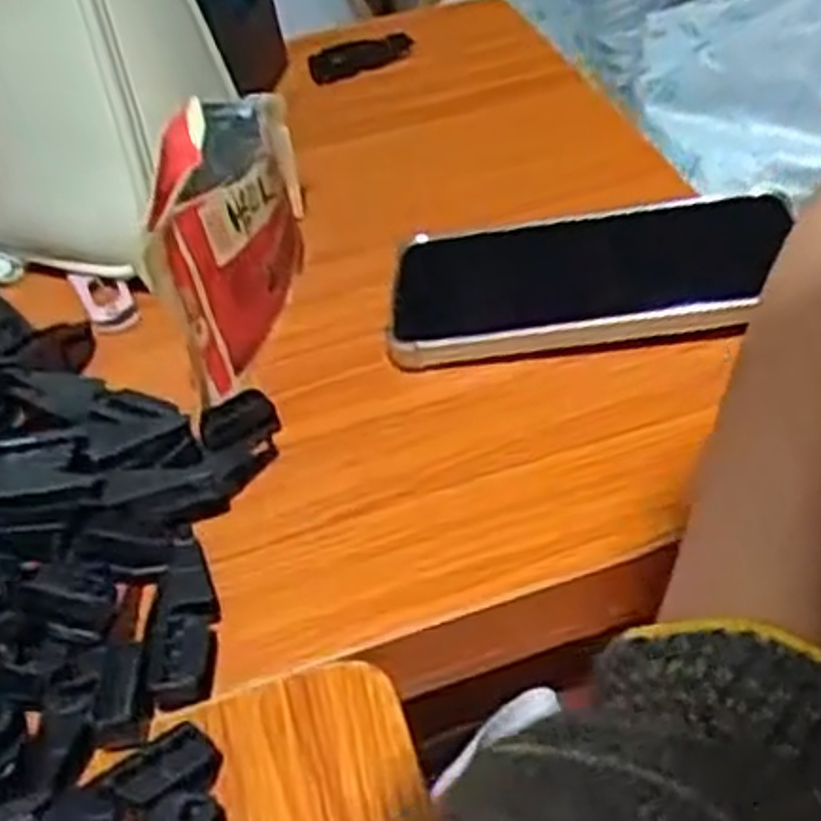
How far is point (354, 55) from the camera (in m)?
0.699
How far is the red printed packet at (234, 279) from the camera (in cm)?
47.5
